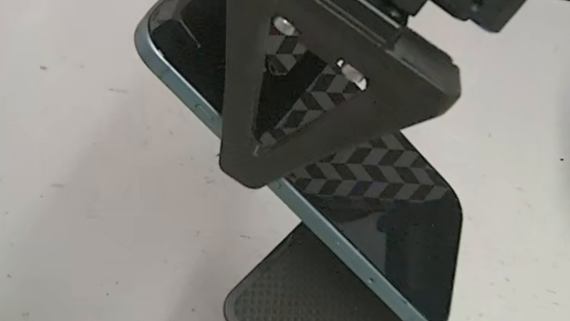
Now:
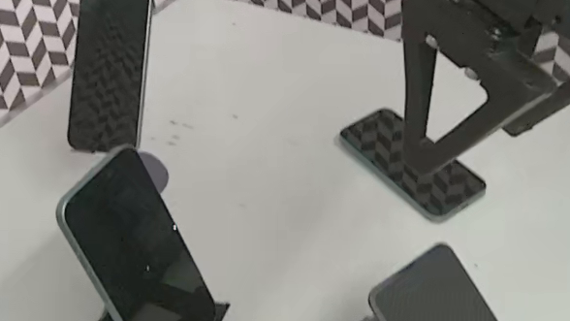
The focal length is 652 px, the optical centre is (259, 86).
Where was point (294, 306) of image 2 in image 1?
[132, 317]
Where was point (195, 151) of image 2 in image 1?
out of view
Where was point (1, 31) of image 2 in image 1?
out of view
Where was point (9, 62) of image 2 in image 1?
out of view
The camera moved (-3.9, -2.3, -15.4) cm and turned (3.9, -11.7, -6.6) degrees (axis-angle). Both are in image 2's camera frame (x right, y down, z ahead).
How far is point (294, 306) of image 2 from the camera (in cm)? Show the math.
Same point in image 1: (132, 317)
Lens distortion: small, but non-square pixels can throw off triangulation
Estimated depth ~ 52.4 cm
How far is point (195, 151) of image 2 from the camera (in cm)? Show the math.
Same point in image 1: out of view, so can't triangulate
Estimated depth ~ 68.0 cm
